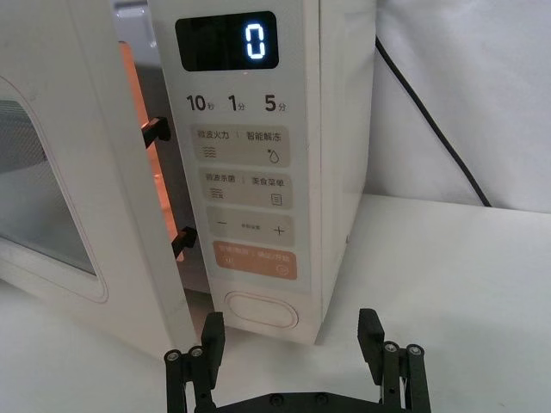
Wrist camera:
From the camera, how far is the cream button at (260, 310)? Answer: approx. 24.9 cm
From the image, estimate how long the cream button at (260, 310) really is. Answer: approx. 5.6 cm
